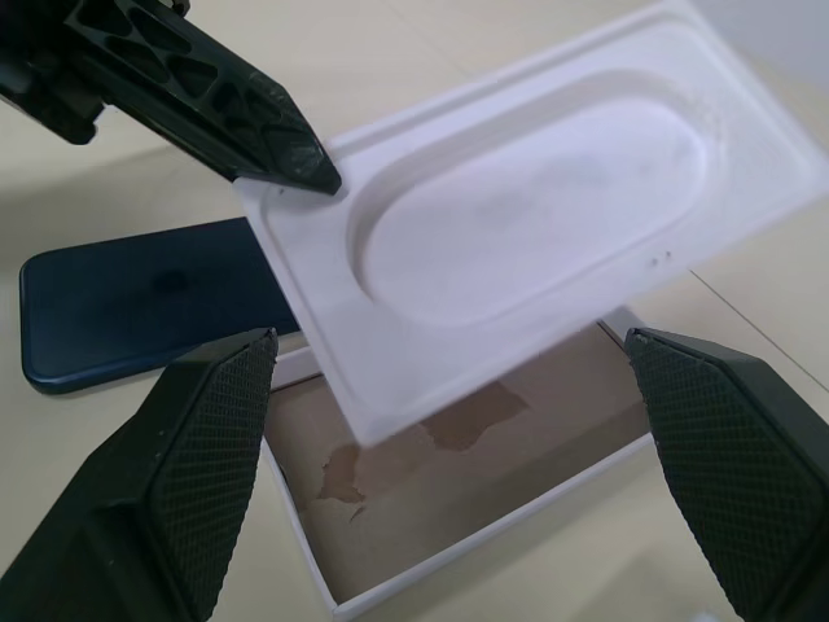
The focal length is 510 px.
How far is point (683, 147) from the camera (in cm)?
15.6
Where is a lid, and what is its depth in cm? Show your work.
Position in the image: (501, 213)
Opposite edges: (483, 80), (599, 315)
Span in the image = √((599 − 483)² + (315 − 80)²) = 262 px
Real span ≈ 7.7 cm
Depth = focal length × real span ÷ span in the image = 510 × 7.7 ÷ 262 = 15.0 cm
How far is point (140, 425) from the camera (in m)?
0.06
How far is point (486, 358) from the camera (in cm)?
13.8
